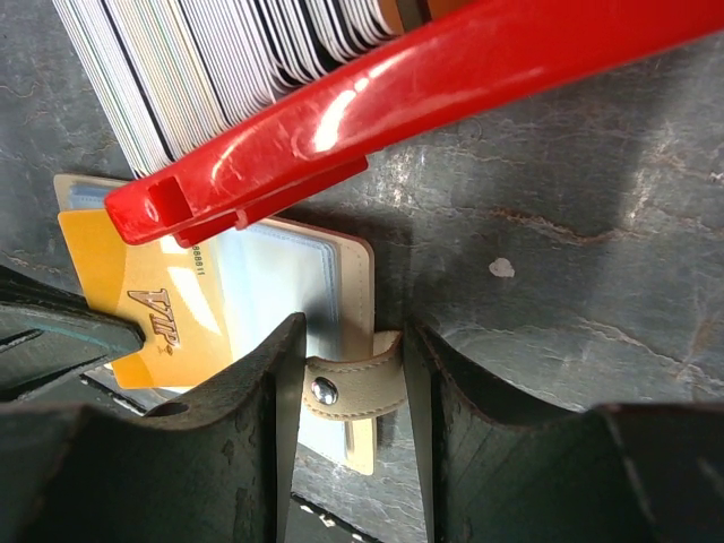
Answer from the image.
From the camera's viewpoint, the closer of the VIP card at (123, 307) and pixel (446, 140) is pixel (446, 140).
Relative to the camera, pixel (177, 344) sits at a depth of 189mm.
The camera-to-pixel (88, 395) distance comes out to 272mm.
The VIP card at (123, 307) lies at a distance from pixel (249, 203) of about 144mm.
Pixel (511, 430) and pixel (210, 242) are 144mm apart.
